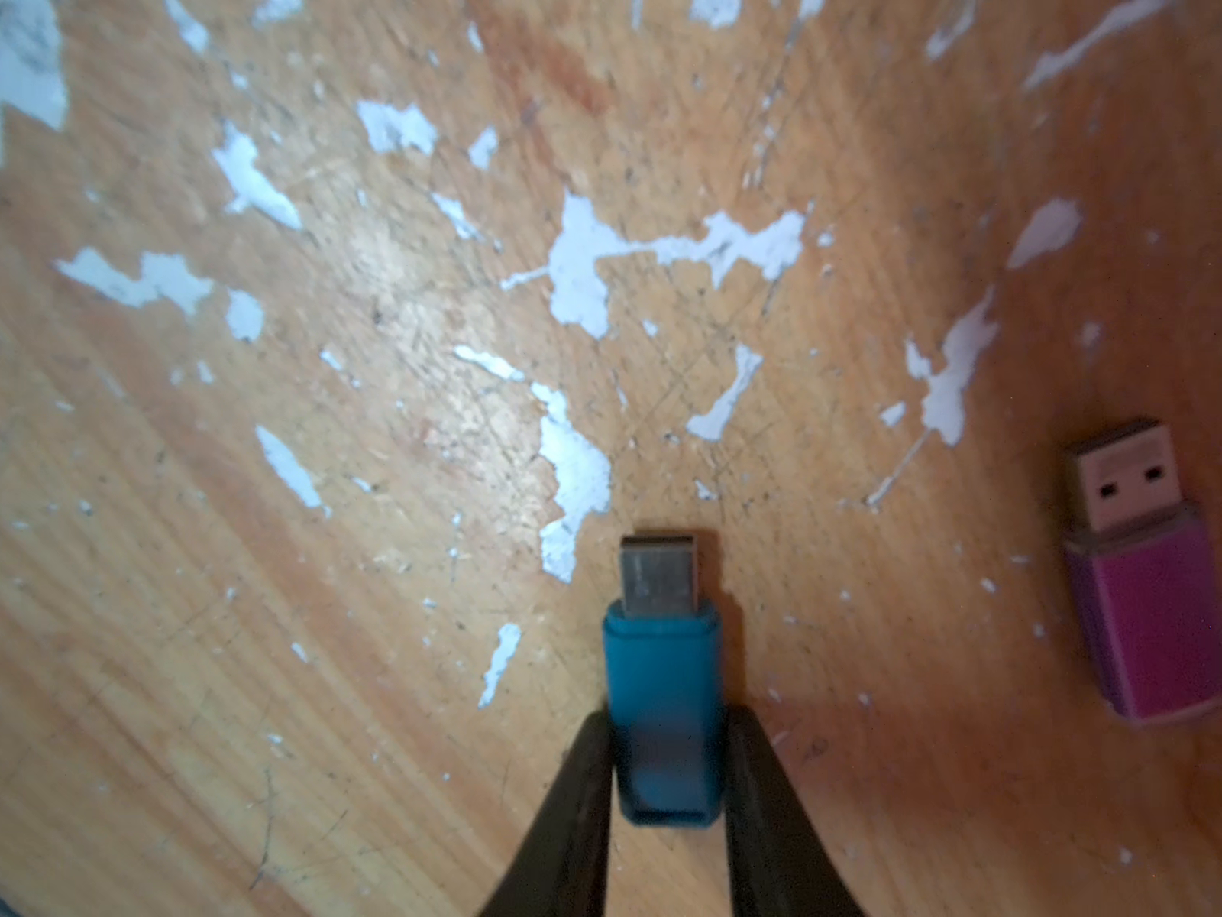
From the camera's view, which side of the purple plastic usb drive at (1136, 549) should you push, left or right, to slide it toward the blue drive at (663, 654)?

right

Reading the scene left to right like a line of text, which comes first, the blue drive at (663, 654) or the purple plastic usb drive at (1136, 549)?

the blue drive

